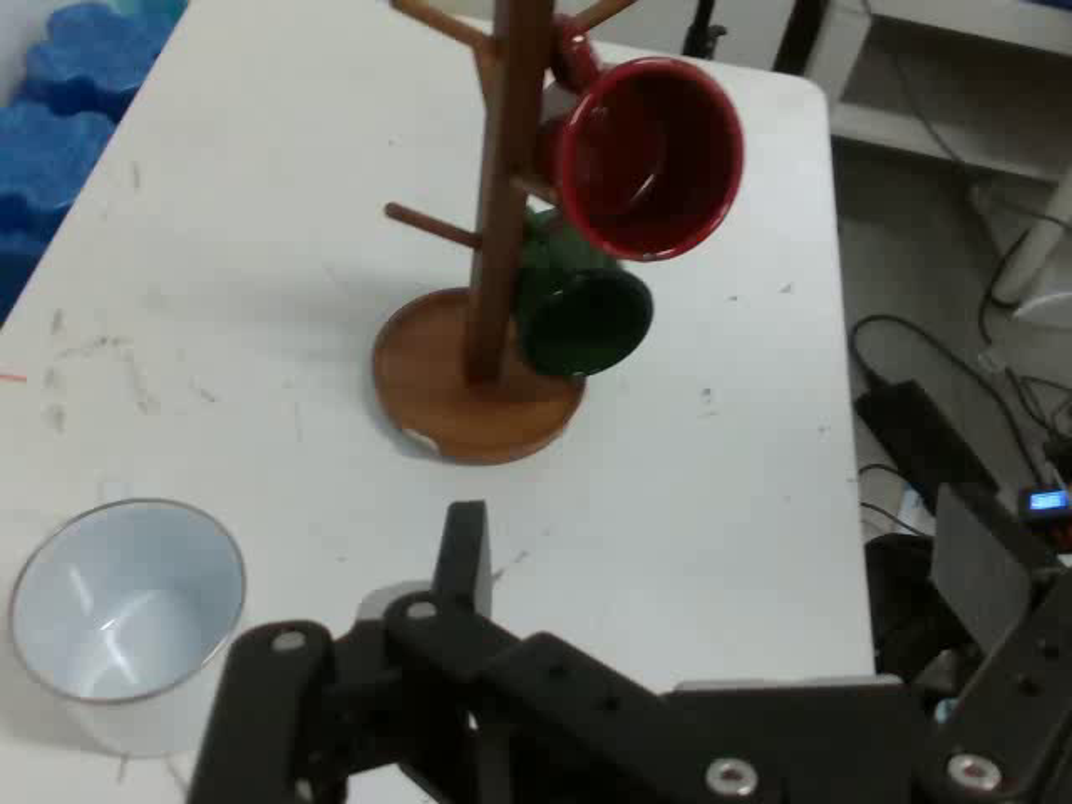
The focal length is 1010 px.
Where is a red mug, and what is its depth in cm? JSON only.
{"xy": [642, 154], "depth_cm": 58.6}
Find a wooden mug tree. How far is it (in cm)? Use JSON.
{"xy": [456, 386], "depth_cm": 68.4}
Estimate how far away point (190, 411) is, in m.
0.66
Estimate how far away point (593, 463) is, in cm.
68.2
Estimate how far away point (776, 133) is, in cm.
92.1
